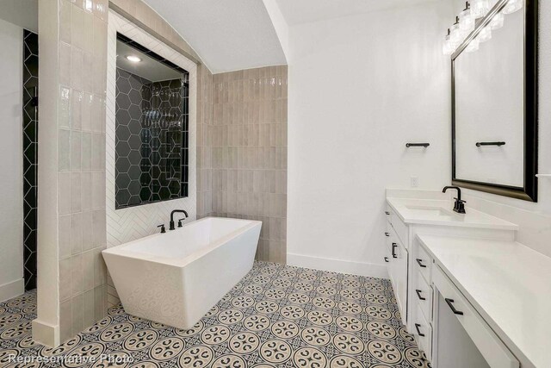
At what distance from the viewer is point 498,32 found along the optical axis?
1.60 m

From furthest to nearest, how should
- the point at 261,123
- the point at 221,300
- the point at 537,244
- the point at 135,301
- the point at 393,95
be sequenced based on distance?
1. the point at 261,123
2. the point at 393,95
3. the point at 221,300
4. the point at 135,301
5. the point at 537,244

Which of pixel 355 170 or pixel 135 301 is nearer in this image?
pixel 135 301

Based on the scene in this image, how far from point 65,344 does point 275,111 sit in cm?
273

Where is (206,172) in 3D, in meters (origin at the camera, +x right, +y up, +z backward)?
(-0.90, 0.14, -3.16)

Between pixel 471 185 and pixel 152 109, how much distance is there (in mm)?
2954

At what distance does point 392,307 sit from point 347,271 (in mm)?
724

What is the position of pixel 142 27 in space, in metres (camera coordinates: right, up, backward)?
(-1.22, 1.44, -2.24)

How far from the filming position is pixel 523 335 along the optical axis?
62cm

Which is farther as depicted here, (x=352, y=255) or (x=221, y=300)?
(x=352, y=255)

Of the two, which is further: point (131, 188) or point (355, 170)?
point (355, 170)

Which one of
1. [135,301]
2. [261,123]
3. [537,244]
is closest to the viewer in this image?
[537,244]

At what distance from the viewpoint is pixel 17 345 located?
5.16 feet

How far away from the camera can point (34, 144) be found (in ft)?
7.37

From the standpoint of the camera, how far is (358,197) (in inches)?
107

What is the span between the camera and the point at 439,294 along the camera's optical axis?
1.24 meters

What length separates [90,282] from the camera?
1.78 meters

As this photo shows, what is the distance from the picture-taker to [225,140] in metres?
3.19

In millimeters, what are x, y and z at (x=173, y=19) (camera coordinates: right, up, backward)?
(-1020, 1645, -2439)

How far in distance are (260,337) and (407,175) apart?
2065mm

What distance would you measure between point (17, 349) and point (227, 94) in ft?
9.57

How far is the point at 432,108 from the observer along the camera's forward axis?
2.45 metres

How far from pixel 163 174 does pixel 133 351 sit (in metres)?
1.60
